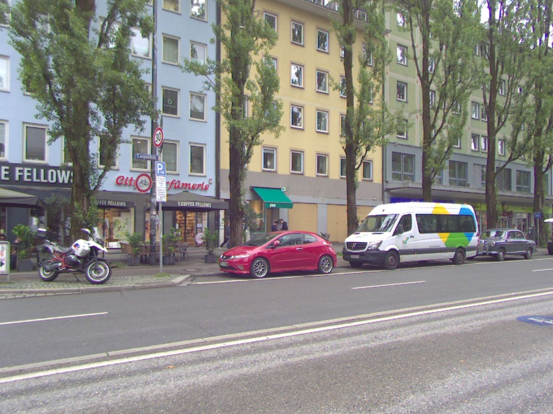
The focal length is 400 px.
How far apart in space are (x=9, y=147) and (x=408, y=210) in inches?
707

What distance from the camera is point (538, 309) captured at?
6.65 m

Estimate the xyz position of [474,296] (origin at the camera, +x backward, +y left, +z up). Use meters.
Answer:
(-7.90, -3.76, -1.66)

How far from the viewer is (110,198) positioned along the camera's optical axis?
15.5 meters

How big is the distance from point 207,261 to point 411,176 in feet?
77.6

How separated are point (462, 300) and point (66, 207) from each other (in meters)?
14.0

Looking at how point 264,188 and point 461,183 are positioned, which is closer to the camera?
point 264,188

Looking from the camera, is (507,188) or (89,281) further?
(507,188)

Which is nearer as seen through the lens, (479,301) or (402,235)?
(479,301)

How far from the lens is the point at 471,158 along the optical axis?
38798 millimetres

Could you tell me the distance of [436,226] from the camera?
17119mm

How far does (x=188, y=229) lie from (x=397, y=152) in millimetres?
18133

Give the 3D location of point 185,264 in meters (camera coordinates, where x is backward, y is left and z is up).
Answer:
(-14.76, 3.43, -2.05)

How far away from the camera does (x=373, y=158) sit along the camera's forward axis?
31722mm

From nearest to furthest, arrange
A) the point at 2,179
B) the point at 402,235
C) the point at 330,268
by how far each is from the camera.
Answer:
the point at 330,268, the point at 402,235, the point at 2,179

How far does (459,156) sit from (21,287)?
37011mm

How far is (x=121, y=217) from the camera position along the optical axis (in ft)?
70.3

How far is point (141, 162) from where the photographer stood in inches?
853

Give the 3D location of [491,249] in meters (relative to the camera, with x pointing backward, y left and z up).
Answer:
(-19.95, -10.24, -1.94)

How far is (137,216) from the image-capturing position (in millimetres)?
21155

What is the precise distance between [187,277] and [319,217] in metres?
17.9

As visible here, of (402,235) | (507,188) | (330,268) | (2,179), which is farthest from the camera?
(507,188)

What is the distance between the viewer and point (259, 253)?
12.5 m
